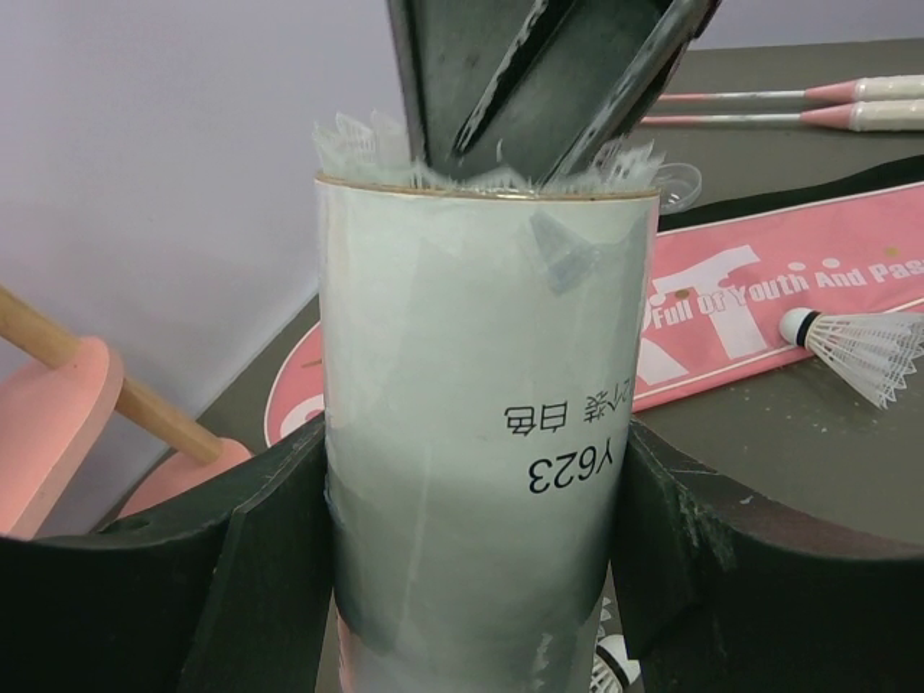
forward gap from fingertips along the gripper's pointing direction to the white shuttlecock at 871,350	6 inches
